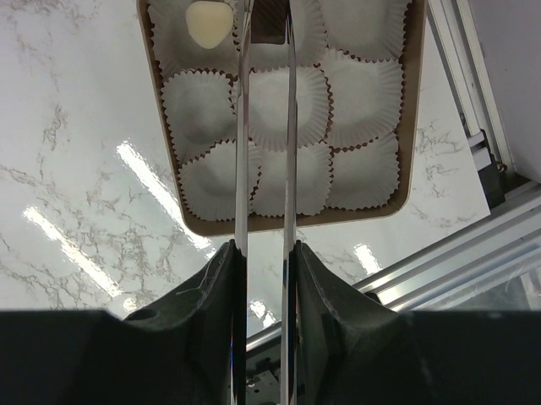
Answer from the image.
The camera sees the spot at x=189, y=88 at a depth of 26.3 centimeters.
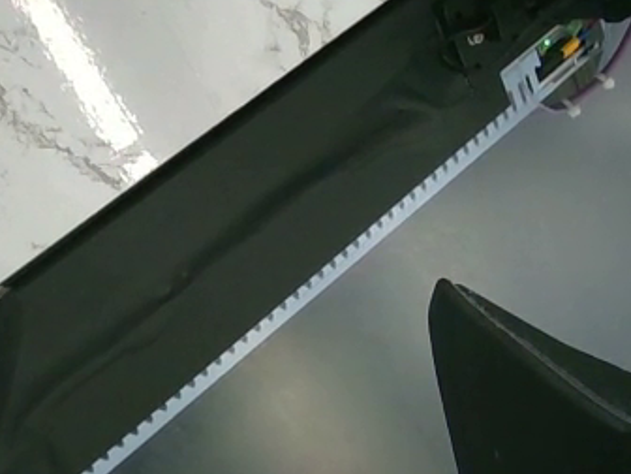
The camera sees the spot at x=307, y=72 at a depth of 44.7 centimeters.
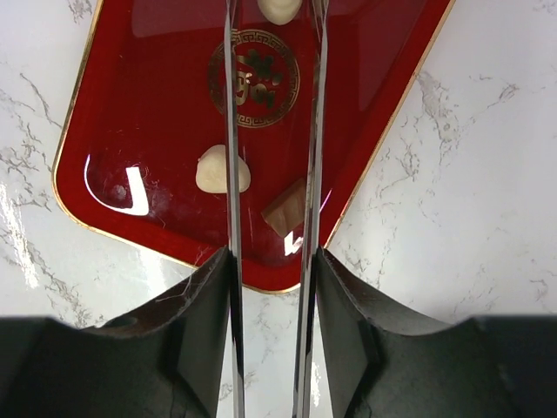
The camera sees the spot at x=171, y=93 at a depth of 20.2 centimeters.
